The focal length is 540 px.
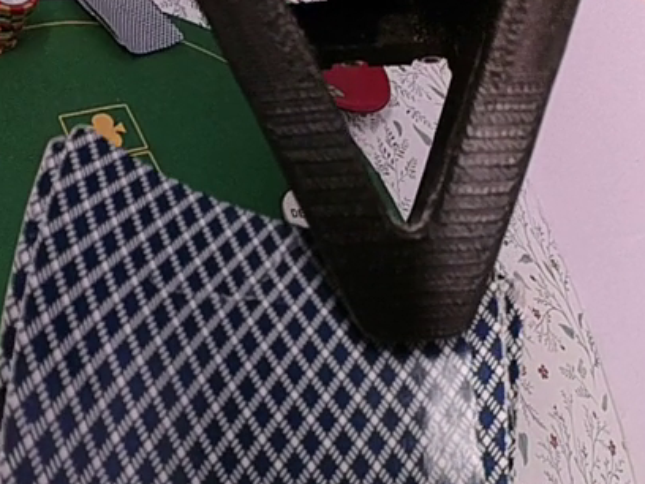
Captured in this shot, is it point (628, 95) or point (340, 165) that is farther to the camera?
point (628, 95)

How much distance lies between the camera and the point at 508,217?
2.56 inches

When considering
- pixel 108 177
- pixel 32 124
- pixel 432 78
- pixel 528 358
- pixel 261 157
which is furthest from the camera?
pixel 432 78

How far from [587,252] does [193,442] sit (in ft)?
2.21

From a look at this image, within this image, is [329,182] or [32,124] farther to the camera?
[32,124]

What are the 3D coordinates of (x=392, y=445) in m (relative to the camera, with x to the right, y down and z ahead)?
(0.008, 0.024, 0.060)

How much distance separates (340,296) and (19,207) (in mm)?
292

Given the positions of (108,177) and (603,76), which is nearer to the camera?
(108,177)

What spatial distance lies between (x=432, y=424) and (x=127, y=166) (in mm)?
48

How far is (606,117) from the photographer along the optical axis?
61.5 cm

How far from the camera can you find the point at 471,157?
0.06 m

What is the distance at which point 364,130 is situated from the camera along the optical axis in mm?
534

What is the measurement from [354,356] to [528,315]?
529 millimetres

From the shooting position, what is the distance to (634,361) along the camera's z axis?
556 mm

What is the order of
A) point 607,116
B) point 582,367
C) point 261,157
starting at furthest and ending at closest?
point 607,116 > point 582,367 > point 261,157

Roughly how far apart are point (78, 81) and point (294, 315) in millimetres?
370

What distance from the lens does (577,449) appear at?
482 mm

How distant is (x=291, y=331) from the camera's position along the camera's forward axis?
0.06 metres

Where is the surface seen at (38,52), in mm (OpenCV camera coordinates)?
(-214, -146, 353)

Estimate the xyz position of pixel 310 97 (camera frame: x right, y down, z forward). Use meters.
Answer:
(-0.001, -0.017, 0.063)

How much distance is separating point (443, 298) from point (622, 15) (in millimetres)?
723

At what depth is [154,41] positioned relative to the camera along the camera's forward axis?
41.7cm

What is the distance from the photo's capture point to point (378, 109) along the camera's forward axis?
53.4 cm
